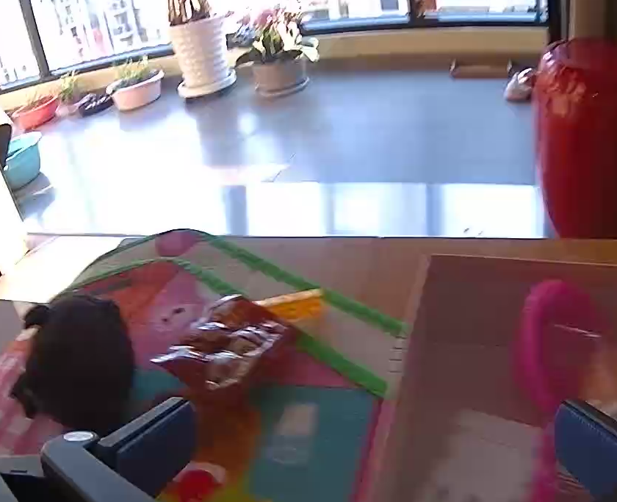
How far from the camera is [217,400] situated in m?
0.316

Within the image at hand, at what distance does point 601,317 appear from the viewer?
0.272 meters

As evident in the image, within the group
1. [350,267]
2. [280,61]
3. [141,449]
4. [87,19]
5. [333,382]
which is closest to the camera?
[141,449]

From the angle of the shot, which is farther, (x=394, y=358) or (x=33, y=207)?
(x=33, y=207)

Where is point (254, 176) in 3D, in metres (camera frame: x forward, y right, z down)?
(1.887, -0.189, -0.259)

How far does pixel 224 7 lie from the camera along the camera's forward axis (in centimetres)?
262.1

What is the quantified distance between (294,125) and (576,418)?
218.2 cm

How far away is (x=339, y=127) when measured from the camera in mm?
2118

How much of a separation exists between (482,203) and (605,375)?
1338mm

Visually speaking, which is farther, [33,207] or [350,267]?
[33,207]

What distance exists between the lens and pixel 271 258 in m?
0.444

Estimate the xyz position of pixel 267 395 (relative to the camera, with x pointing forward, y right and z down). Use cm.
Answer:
(31.9, -2.5, 8.5)

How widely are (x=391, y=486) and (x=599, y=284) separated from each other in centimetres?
15.9

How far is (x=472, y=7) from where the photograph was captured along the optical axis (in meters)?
2.512

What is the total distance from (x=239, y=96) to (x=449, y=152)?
1.283 m

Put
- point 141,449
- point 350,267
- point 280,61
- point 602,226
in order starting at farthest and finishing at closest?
point 280,61 > point 602,226 > point 350,267 > point 141,449

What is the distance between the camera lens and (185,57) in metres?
2.621

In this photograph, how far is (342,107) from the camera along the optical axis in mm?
2283

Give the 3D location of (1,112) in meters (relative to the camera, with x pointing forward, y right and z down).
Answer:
(1.529, -1.000, -0.448)

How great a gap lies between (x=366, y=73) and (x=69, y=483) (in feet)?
8.850

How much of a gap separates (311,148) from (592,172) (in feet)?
4.333

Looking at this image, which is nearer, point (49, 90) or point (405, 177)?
point (405, 177)

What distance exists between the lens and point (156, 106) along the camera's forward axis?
2.847m
